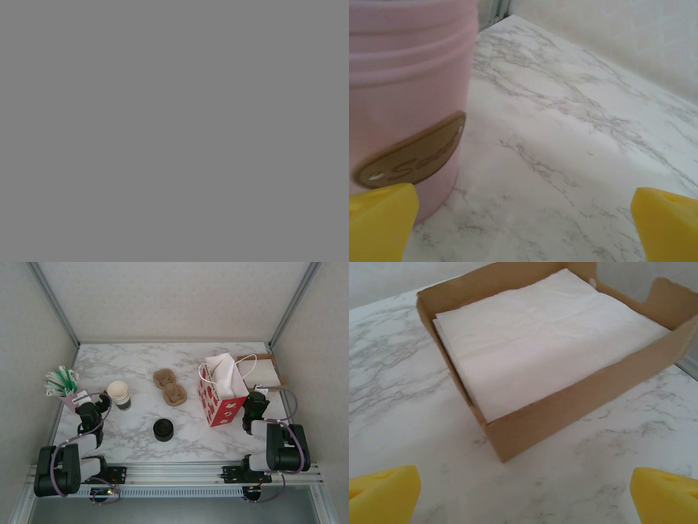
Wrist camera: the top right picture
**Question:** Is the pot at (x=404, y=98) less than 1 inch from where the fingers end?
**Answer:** no

